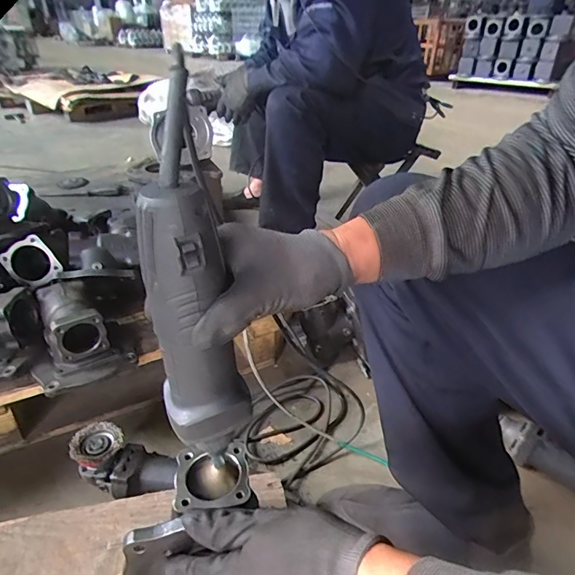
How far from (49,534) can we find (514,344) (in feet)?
1.745

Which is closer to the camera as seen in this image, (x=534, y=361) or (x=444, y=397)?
(x=534, y=361)

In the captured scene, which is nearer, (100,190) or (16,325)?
(16,325)

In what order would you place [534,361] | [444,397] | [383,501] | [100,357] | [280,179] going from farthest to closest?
[280,179] > [100,357] > [383,501] > [444,397] > [534,361]

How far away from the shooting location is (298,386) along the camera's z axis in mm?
836

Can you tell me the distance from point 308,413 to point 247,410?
453mm

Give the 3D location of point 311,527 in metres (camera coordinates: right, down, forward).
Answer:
(0.017, 0.169, 0.300)

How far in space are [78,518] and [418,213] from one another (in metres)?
0.499

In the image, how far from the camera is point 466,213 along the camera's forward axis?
0.343 meters

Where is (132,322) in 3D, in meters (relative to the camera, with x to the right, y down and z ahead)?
(-0.285, 0.063, 0.782)

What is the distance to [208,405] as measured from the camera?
335 mm

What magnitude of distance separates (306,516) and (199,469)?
15.4 cm

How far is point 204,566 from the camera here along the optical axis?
0.316m

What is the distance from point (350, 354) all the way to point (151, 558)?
2.024ft

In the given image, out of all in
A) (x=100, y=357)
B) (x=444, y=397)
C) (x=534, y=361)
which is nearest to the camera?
(x=534, y=361)

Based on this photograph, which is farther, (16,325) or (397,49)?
(397,49)

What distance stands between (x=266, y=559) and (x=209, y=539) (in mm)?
52

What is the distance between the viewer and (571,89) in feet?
1.042

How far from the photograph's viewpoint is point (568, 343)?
1.263 ft

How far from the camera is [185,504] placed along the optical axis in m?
0.390

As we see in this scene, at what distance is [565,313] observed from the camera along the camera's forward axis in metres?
0.387

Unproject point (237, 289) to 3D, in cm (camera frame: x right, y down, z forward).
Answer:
(-3.5, 0.1, 30.1)

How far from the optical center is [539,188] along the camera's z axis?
1.116 feet
